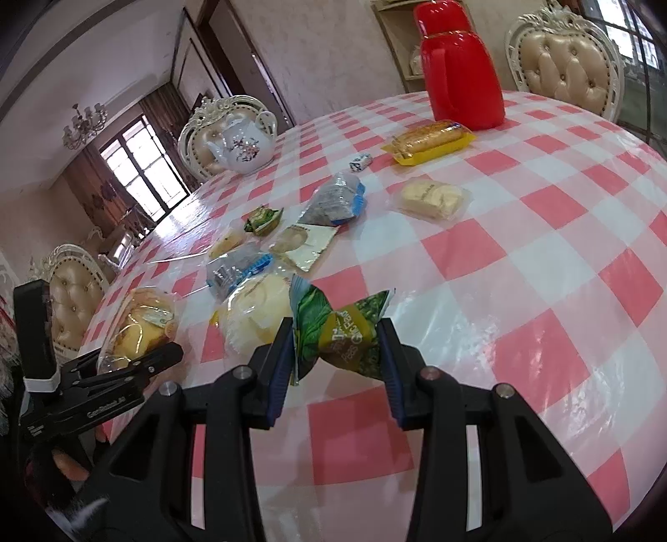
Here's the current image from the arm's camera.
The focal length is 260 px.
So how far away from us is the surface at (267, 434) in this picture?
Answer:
13.4 cm
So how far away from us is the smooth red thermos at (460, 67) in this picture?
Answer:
25.8 cm
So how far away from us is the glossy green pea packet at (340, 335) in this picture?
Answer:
11.3 cm
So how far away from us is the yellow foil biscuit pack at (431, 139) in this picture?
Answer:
29.2 cm
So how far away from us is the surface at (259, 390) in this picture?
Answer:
7.3 cm
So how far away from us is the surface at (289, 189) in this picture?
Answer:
41.4 cm
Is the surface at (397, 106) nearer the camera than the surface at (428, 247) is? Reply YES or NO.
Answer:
NO
